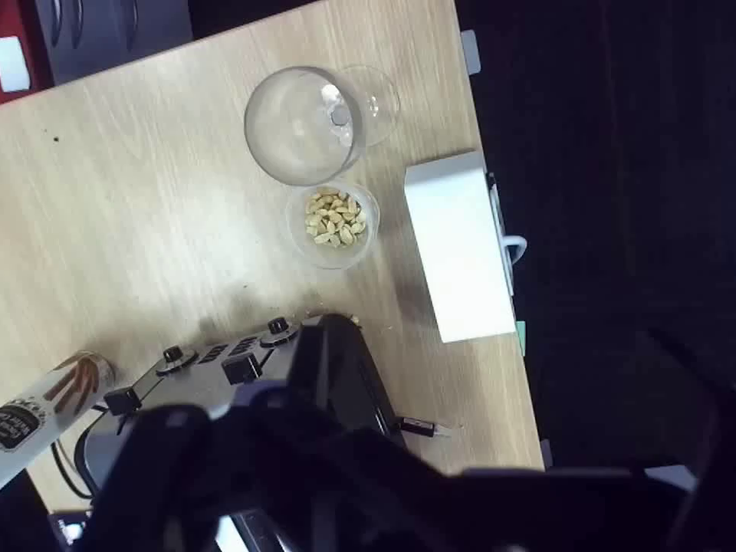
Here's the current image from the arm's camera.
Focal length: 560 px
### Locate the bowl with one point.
(329, 257)

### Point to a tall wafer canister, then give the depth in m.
(29, 421), 0.63m

